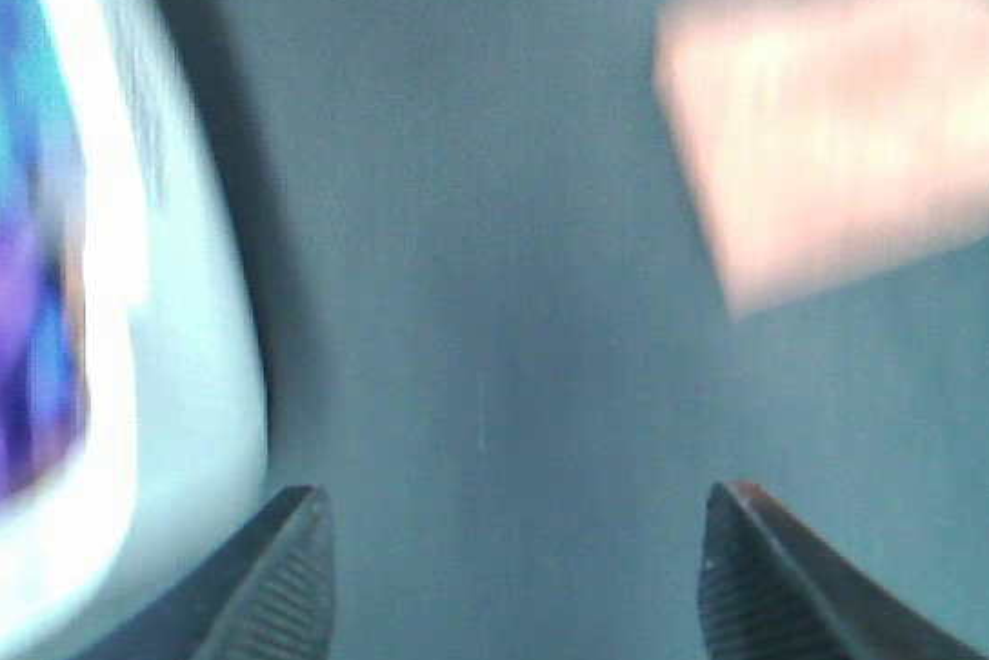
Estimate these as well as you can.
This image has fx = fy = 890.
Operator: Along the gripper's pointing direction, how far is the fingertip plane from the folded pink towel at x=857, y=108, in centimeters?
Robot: around 36 centimeters
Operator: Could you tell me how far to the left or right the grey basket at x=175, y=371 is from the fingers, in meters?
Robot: left 0.11 meters
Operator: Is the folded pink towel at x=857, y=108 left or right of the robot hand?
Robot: right
